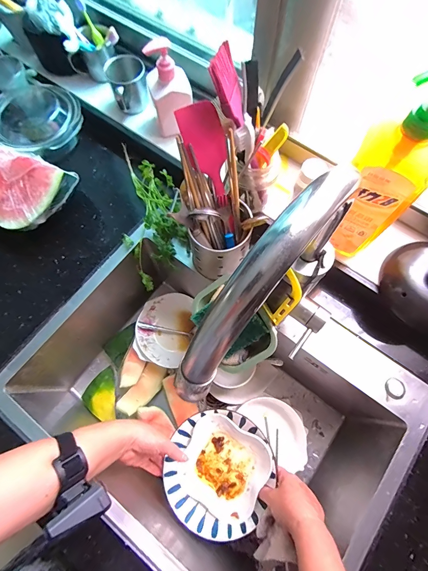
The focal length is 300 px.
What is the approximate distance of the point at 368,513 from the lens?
1.446 ft

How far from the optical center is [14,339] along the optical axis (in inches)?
20.38

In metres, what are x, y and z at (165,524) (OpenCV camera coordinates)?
(-0.082, 0.400, 0.510)

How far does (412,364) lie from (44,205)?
0.659 meters

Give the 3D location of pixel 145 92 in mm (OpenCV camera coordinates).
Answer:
(-135, -380, 596)

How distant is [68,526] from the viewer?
0.343 meters

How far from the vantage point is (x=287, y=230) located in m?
0.152

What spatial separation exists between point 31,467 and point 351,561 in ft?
1.439

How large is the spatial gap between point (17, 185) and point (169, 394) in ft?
1.619

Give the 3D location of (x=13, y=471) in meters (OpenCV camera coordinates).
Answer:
(-0.216, 0.200, 0.327)

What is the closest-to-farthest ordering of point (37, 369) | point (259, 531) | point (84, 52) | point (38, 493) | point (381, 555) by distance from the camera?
point (38, 493) < point (381, 555) < point (259, 531) < point (37, 369) < point (84, 52)

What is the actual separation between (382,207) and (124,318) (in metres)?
0.566

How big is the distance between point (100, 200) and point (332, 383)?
1.846 feet

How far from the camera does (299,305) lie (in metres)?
0.445

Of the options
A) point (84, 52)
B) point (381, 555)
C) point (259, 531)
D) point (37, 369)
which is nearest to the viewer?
point (381, 555)

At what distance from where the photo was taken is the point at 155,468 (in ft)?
1.738

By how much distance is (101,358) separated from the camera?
2.288 ft

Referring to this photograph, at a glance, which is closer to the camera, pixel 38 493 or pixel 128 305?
pixel 38 493

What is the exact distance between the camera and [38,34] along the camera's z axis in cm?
59.8

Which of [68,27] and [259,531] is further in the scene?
[68,27]

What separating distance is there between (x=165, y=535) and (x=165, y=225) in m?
0.527

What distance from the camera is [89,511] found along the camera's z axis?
358 mm

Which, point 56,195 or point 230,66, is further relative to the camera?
point 56,195
